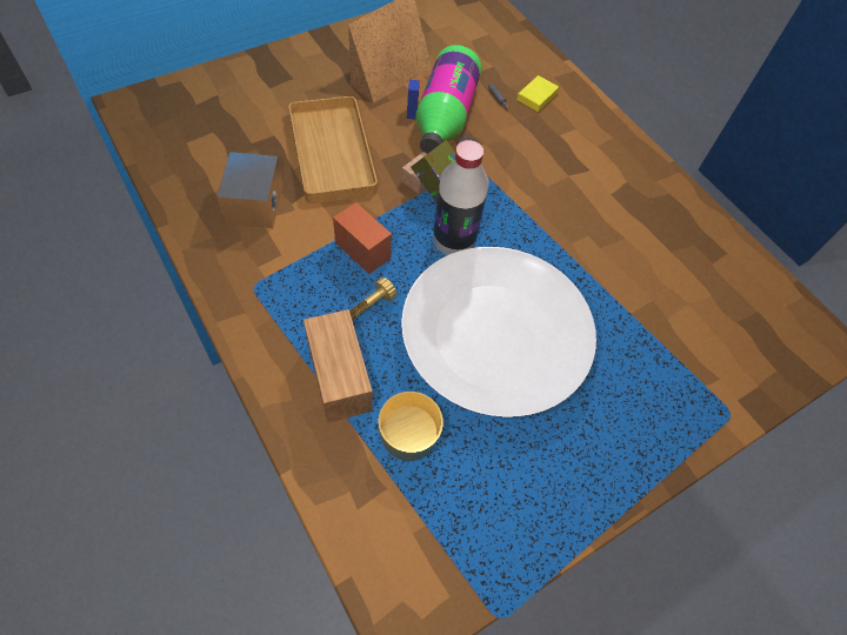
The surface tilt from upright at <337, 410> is 0 deg.
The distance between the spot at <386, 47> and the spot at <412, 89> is 9 cm.
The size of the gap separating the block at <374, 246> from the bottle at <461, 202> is 6 cm.
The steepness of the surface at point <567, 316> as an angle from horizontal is 30 deg.
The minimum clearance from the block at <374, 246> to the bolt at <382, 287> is 2 cm.
